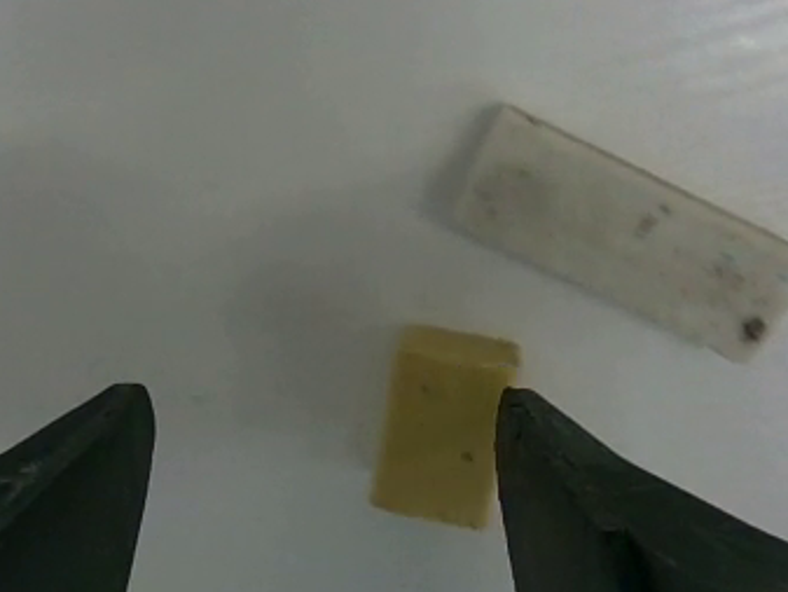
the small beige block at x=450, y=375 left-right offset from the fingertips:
Right by 22 mm
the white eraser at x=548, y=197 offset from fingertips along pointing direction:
21 mm
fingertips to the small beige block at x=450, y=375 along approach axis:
6 mm
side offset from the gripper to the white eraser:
Right by 36 mm
